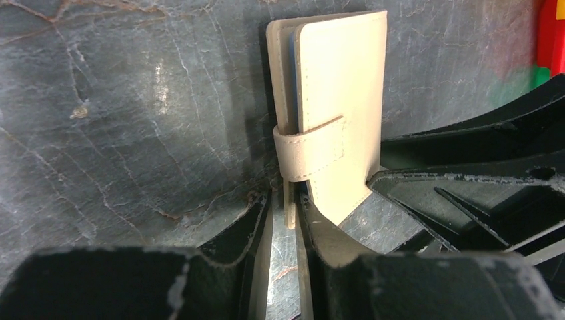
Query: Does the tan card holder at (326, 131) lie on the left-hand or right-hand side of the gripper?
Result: Easy: right.
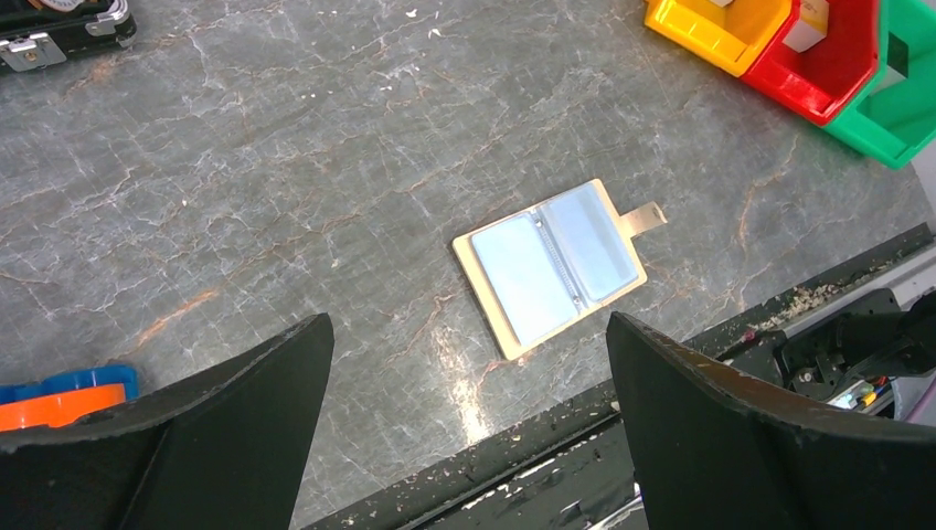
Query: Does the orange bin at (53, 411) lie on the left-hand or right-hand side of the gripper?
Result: Easy: left.
